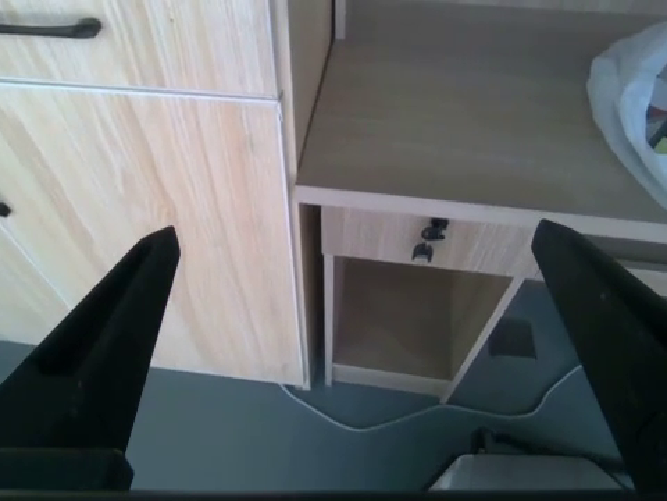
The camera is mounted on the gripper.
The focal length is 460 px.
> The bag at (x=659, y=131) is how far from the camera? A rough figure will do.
Maybe 55 cm.
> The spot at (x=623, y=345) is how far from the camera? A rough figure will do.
Maybe 10 cm.
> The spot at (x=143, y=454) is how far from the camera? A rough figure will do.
Maybe 103 cm.
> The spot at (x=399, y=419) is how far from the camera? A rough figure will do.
Maybe 110 cm.
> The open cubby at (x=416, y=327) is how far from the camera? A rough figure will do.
Maybe 108 cm.
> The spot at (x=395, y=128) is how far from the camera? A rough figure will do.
Maybe 60 cm.
